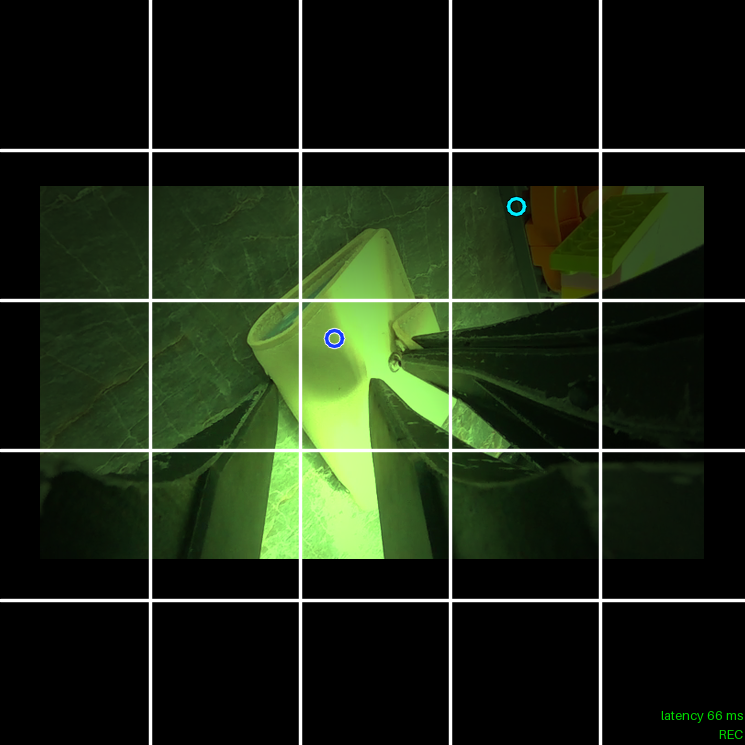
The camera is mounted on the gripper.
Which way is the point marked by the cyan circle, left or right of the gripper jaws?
right
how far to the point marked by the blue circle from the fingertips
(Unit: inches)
0.8 inches
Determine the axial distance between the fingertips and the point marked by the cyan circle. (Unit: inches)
5.1 inches
